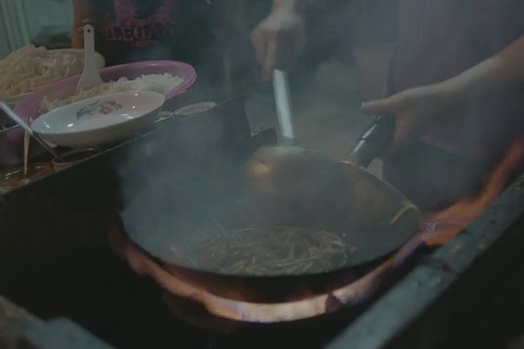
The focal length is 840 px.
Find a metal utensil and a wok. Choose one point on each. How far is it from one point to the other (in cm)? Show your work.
Metal utensil: at (283, 106), depth ≈ 125.7 cm
Wok: at (274, 209), depth ≈ 122.0 cm
Offset across the image ≈ 15.3 cm
Depth offset = 125.7 - 122.0 = 3.7 cm
Straight-line distance = √(offset across the image² + depth offset²) = √(15.3² + 3.7²) = 15.7 cm
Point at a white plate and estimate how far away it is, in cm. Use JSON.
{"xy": [99, 119], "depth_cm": 130.7}
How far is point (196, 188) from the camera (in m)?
1.239
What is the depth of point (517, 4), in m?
1.237
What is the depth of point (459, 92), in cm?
119.2
